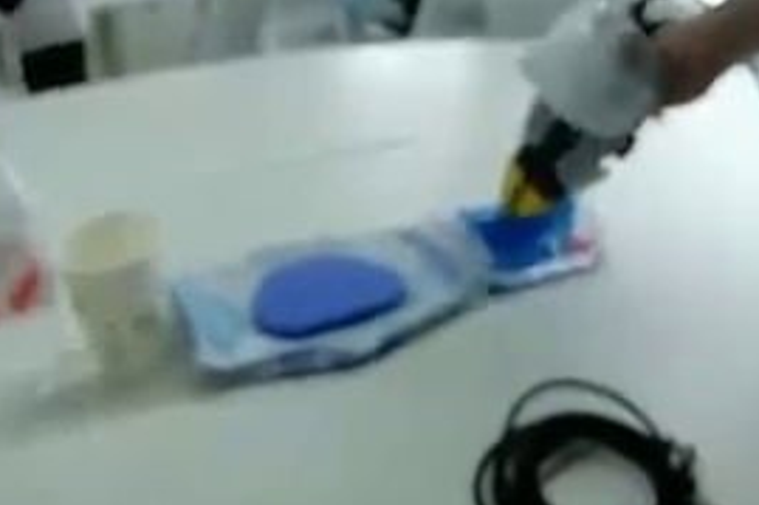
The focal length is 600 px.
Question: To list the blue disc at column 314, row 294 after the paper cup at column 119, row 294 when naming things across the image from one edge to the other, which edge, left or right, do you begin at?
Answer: left

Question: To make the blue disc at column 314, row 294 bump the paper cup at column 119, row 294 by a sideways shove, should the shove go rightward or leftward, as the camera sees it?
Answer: leftward

